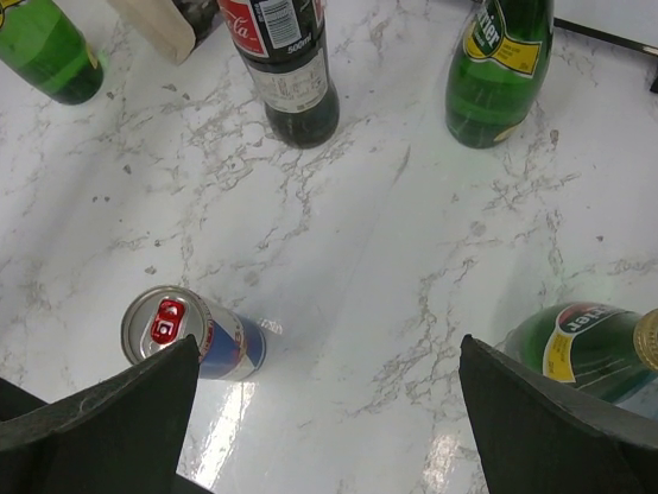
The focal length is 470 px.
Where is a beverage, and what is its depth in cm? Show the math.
Location: (499, 64)
Edges: (453, 59), (542, 81)
Size in the image = √((542 − 453)² + (81 − 59)²) = 92 px
Actual size ≈ 6.3 cm
Distance from the camera = focal length × actual size / size in the image = 470 × 6.3 / 92 = 32.2 cm
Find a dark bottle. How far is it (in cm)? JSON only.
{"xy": [278, 35], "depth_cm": 27.9}
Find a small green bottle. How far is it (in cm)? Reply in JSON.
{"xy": [30, 35], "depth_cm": 37.6}
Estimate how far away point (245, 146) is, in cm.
42.6
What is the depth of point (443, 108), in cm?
41.2
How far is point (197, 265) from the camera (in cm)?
40.6
